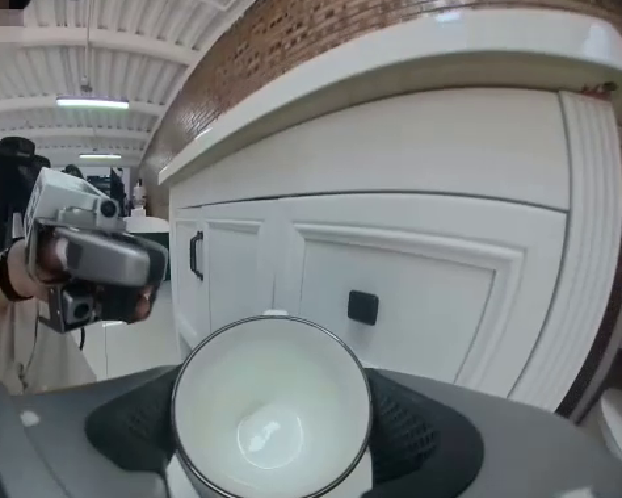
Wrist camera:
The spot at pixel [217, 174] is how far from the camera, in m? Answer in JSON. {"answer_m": 0.377}
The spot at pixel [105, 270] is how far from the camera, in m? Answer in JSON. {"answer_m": 0.092}
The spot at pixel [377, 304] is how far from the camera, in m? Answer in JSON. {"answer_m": 0.177}
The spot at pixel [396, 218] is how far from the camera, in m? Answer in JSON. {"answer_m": 0.163}
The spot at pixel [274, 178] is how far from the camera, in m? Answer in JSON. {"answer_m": 0.261}
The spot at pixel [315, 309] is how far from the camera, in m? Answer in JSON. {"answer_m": 0.224}
